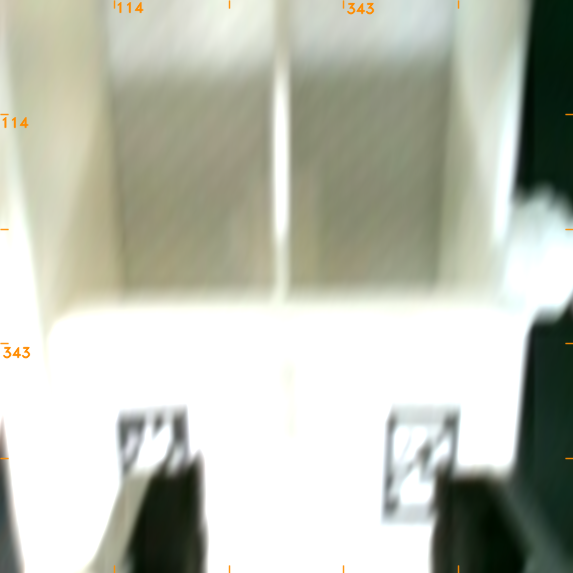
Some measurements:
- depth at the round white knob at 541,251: 12.1 centimeters
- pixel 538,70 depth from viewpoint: 14.8 centimeters
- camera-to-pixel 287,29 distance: 14.5 centimeters
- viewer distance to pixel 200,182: 15.5 centimeters
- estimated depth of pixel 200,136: 15.2 centimeters
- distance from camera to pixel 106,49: 14.6 centimeters
